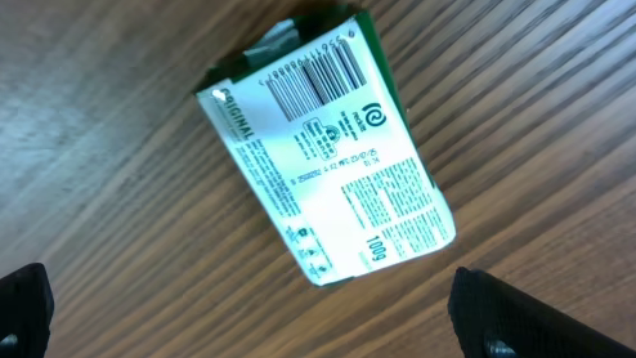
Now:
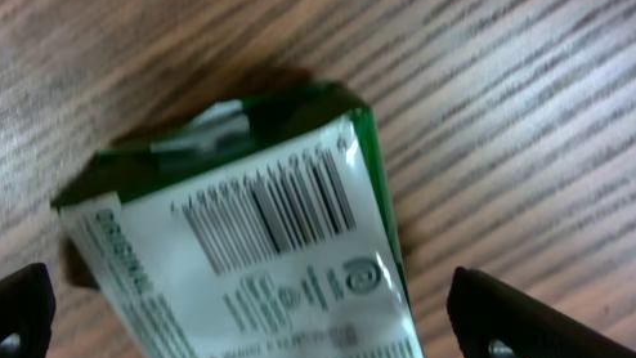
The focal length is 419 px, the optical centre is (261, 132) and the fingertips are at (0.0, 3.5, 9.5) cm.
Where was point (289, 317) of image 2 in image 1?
[334, 147]
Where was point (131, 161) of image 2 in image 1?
[232, 64]
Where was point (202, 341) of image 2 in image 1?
[285, 169]
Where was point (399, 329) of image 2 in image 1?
[405, 149]
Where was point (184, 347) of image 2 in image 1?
[275, 173]
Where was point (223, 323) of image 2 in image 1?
[296, 155]
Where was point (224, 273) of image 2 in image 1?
[293, 120]
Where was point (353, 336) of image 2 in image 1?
[376, 157]
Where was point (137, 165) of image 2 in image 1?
[236, 65]
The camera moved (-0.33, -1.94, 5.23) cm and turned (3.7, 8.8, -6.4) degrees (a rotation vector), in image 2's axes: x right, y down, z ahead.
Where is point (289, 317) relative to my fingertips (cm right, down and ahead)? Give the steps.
In image 1: (334, 147)
Lens distortion: small
Corrected for the turn = (334, 147) rotated by (-3.7, -8.8, 6.4) degrees = (266, 178)
Disparity in y = 178 − 317 = -139 px
Pixels from centre = 178 − 132 = 46 px
Depth = (focal length × move down − pixels from centre × move ahead) / disparity = (419 × (-1.94) − 46 × 5.23) / (-139) = (-812.86 − 240.58) / (-139) = -1053.44 / (-139) = 7.6 cm
Right of the camera = (x − centre x) × depth / focal length = (289 − 261) × 7.6 / 419 = 0.5 cm
Down from the camera = (y − centre y) × depth / focal length = (317 − 132) × 7.6 / 419 = 3.4 cm
From the fingertips = (right, down, depth) − fingertips = (0.5, 3.4, 7.6) − (0.0, 3.5, 9.5) = (0.5, -0.1, -1.9) cm
Would the fingertips close on that exact spot? yes
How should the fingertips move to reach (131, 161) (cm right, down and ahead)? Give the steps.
In image 1: (232, 64)
Lens distortion: small
Corrected for the turn = (232, 64) rotated by (-3.7, -8.8, 6.4) degrees = (173, 84)
Disparity in y = 84 − 161 = -77 px
Pixels from centre = 84 − 132 = -48 px
Depth = (focal length × move down − pixels from centre × move ahead) / disparity = (419 × (-1.94) − (-48) × 5.23) / (-77) = (-812.86 − (-251.04)) / (-77) = -561.82 / (-77) = 7.3 cm
Right of the camera = (x − centre x) × depth / focal length = (131 − 261) × 7.3 / 419 = -2.3 cm
Down from the camera = (y − centre y) × depth / focal length = (161 − 132) × 7.3 / 419 = 0.5 cm
From the fingertips = (right, down, depth) − fingertips = (-2.3, 0.5, 7.3) − (0.0, 3.5, 9.5) = (-2.3, -3.0, -2.2) cm
Would the fingertips close on that exact spot? no
